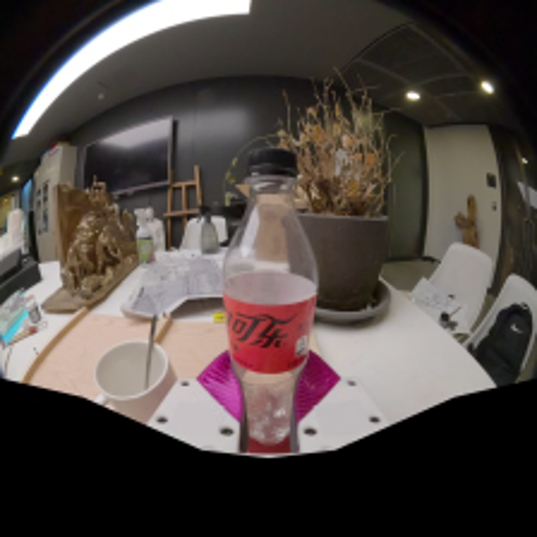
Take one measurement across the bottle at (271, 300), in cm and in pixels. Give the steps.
Real size ≈ 4.3 cm
Opposite edges: (224, 300), (315, 300)
Apparent size = 315 - 224 = 91 px
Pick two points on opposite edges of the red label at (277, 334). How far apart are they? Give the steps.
Real size ≈ 4.0 cm
Opposite edges: (228, 334), (308, 334)
Apparent size = 308 - 228 = 80 px
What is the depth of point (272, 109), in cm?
200.7
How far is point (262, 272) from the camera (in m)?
0.088
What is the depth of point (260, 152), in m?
0.088
